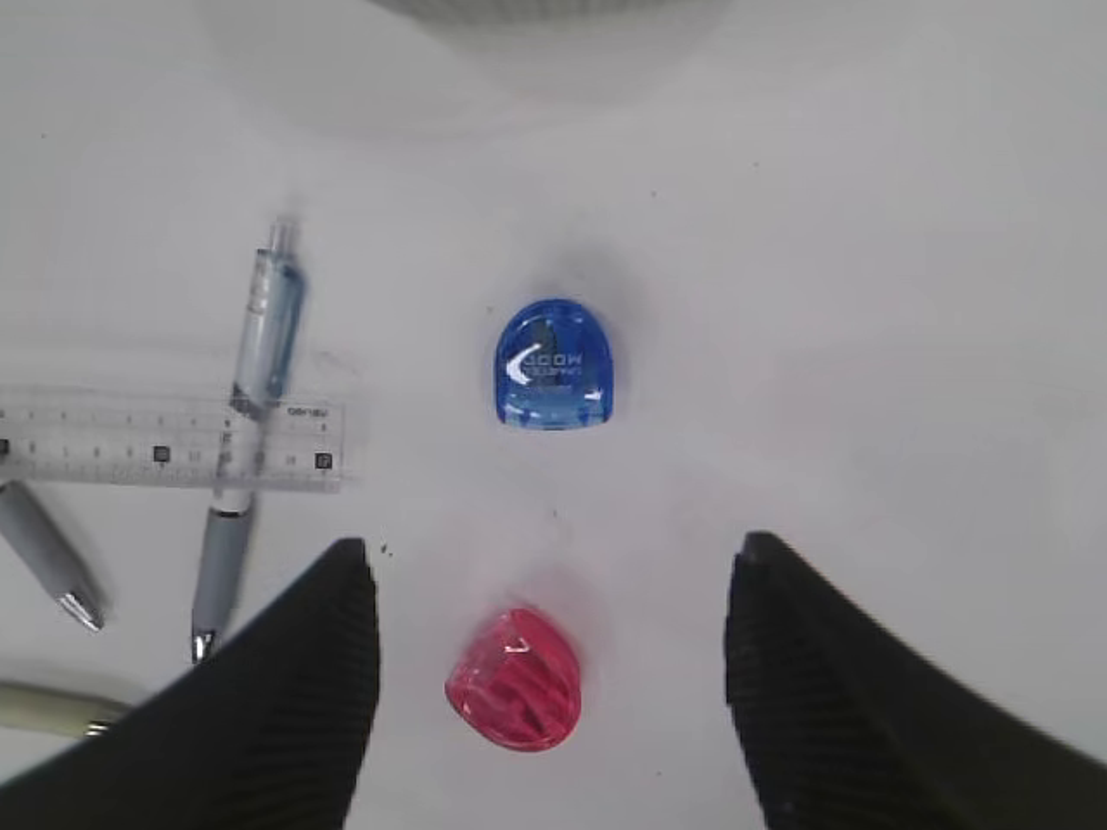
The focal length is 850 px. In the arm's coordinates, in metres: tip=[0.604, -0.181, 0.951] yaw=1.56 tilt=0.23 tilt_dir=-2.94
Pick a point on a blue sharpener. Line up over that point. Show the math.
Blue sharpener: at (554, 365)
Spot straight below the gripper: (562, 375)
Error right in the image ~ -0.002 m
Error up in the image ~ 0.003 m
Image right, in the arm's axes = (cos(yaw), sin(yaw)) = (cos(1.56), sin(1.56)) = (0.011, 1.000)
Image up, in the arm's axes = (-sin(yaw), cos(yaw)) = (-1.000, 0.011)
Move = error right * image right + error up * image up = -0.002 * (0.011, 1.000) + 0.003 * (-1.000, 0.011) = (-0.003, -0.002) m
Goal = tip + move = (0.604, -0.181) + (-0.003, -0.002) = (0.601, -0.183) m
Length of the move = sqrt((-0.003)**2 + (-0.002)**2) = 0.004 m
Lined up to begin with (within 0.02 m)? 0.004 < 0.02, so yes
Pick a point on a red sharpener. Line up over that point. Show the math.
Red sharpener: at (518, 676)
Spot straight below the gripper: (562, 375)
Error right in the image ~ -0.014 m
Error up in the image ~ -0.097 m
Image right, in the arm's axes = (cos(yaw), sin(yaw)) = (cos(1.56), sin(1.56)) = (0.011, 1.000)
Image up, in the arm's axes = (-sin(yaw), cos(yaw)) = (-1.000, 0.011)
Move = error right * image right + error up * image up = -0.014 * (0.011, 1.000) + (-0.097) * (-1.000, 0.011) = (0.097, -0.015) m
Goal = tip + move = (0.604, -0.181) + (0.097, -0.015) = (0.701, -0.196) m
Length of the move = sqrt(0.097**2 + (-0.015)**2) = 0.098 m
Lined up to begin with (within 0.02 m)? 0.098 >= 0.02, so no
